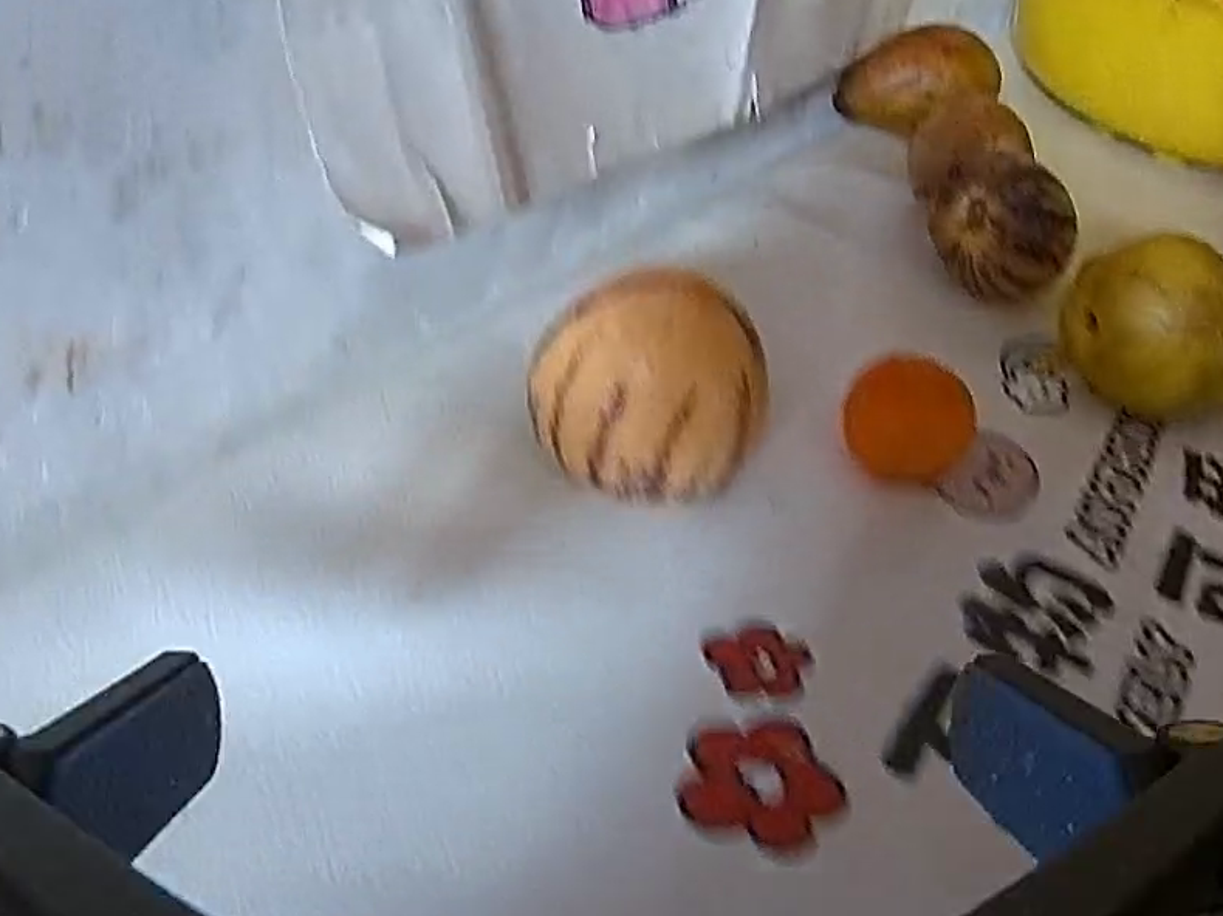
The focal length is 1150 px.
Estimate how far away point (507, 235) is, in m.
0.305
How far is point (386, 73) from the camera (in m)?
0.229
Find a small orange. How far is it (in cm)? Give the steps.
Pixel: (904, 412)
Endpoints: (909, 356), (909, 483)
Span in pixels = 483 - 356 = 127 px
Real span ≈ 3.1 cm
Depth = focal length × real span / span in pixels = 1150 × 3.1 / 127 = 28.1 cm
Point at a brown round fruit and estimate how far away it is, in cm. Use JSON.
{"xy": [1008, 231], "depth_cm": 34.2}
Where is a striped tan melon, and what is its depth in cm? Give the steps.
Pixel: (647, 378)
Endpoints: (530, 385), (767, 385)
Span in pixels = 767 - 530 = 237 px
Real span ≈ 5.1 cm
Depth = focal length × real span / span in pixels = 1150 × 5.1 / 237 = 24.7 cm
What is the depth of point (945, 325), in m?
0.345
